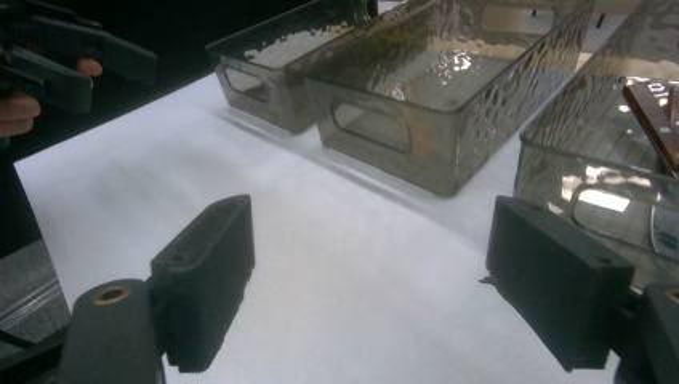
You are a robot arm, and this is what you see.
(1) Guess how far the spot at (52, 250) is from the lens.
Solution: about 12.2 inches
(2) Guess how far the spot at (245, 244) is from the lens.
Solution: about 3.5 inches
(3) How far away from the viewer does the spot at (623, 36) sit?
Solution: about 11.2 inches
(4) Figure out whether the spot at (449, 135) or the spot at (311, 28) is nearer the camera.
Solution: the spot at (449, 135)
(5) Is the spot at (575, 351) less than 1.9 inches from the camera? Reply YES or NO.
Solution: NO
